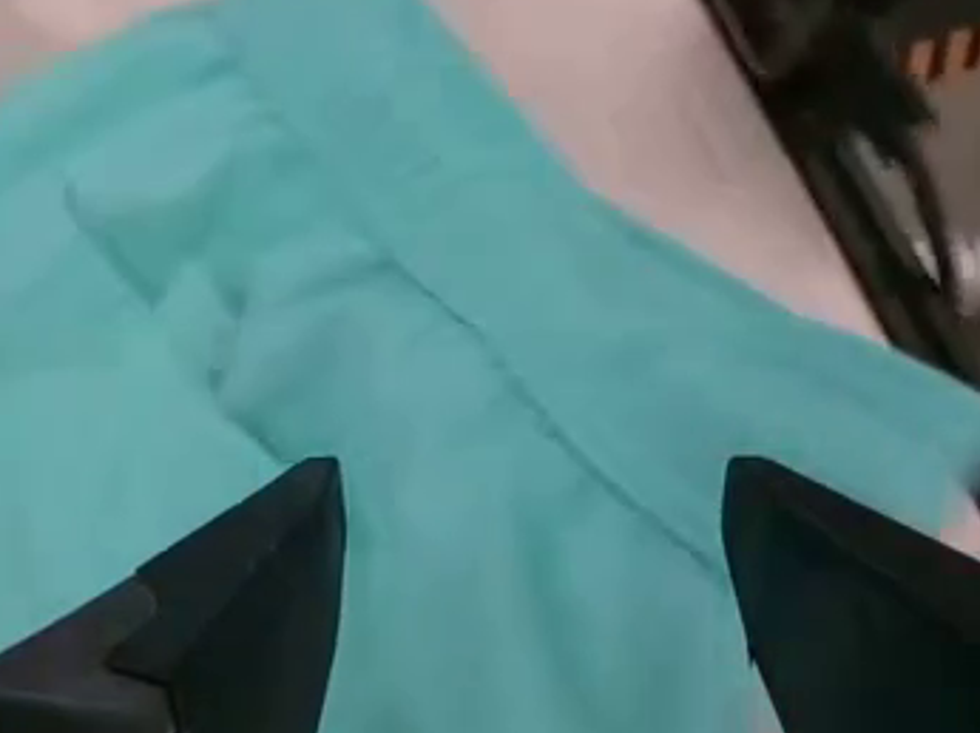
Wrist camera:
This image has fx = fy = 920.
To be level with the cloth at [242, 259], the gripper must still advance 15 cm.
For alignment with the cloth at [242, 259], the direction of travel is left.
